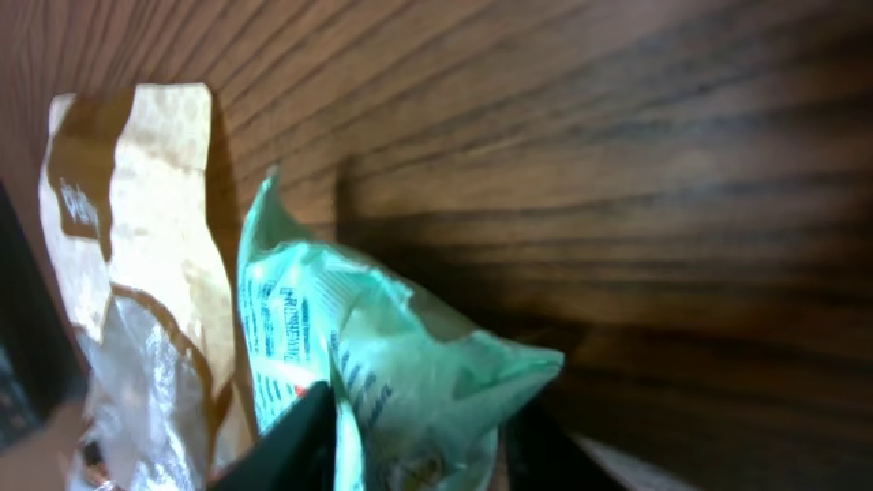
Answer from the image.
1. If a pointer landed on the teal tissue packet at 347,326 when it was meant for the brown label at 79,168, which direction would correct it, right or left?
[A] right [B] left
B
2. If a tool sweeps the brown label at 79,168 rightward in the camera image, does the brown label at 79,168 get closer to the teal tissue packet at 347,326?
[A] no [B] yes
B
